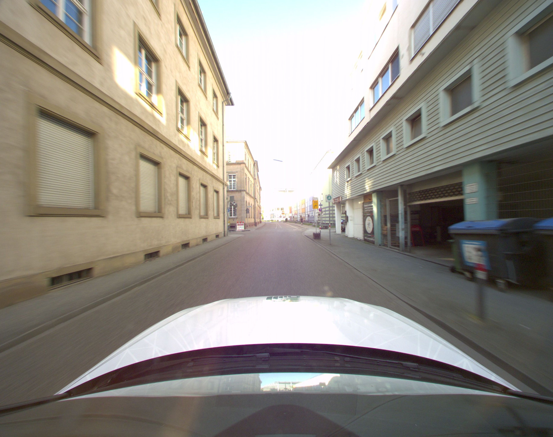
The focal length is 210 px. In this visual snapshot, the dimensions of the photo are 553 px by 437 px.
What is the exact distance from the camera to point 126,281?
5763mm

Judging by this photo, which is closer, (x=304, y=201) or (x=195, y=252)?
(x=195, y=252)

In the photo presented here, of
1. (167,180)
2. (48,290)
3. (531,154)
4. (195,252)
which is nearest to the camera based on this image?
(48,290)

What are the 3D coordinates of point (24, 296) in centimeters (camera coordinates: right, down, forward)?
(-485, 149, 392)

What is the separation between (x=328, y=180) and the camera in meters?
34.1

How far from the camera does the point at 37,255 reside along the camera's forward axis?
416 cm

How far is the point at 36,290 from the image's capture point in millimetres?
4100

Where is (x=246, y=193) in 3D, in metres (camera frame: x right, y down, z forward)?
(-5.51, -3.73, 33.46)

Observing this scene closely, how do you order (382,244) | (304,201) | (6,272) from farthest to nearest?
1. (304,201)
2. (382,244)
3. (6,272)

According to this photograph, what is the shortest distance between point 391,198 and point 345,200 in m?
5.25

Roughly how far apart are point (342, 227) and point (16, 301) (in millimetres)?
21865

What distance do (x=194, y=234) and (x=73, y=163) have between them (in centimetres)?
702

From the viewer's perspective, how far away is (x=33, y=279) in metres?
4.07

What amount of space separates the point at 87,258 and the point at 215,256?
5.04 metres

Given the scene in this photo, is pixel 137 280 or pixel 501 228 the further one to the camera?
pixel 137 280

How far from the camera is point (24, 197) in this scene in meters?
3.98

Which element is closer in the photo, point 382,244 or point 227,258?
point 227,258

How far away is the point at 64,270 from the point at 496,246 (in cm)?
920

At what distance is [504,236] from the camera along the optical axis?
4122 mm

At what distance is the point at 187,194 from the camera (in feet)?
37.4

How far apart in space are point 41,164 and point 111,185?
1708 mm

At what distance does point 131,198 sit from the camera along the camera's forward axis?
6697mm

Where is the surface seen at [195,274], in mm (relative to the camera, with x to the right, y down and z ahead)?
(-2730, 1822, 6685)
